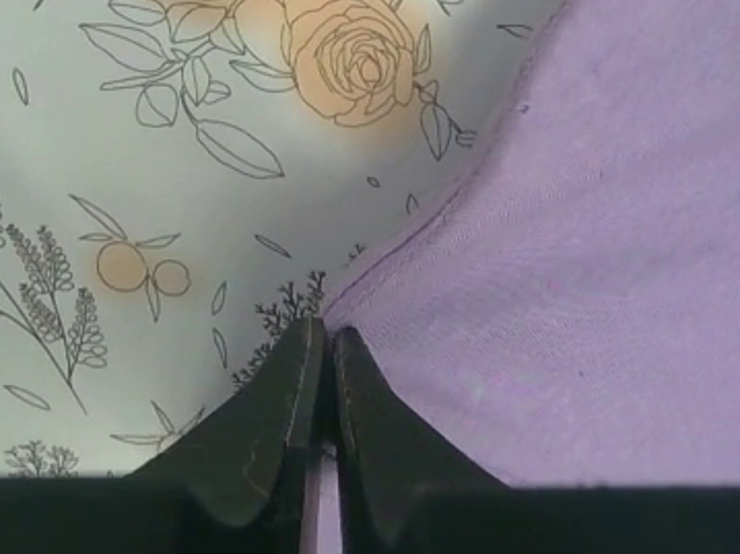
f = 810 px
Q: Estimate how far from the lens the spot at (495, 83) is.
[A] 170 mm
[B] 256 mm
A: [A]
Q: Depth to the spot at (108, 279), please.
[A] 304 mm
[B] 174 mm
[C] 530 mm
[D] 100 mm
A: [B]
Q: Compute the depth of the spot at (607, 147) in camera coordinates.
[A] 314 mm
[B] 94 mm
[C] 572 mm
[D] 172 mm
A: [D]
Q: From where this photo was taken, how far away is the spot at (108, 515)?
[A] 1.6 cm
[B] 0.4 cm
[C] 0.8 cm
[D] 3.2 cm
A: [D]
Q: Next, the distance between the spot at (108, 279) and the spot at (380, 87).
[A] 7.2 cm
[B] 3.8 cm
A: [A]
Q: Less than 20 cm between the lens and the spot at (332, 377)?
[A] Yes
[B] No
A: [A]
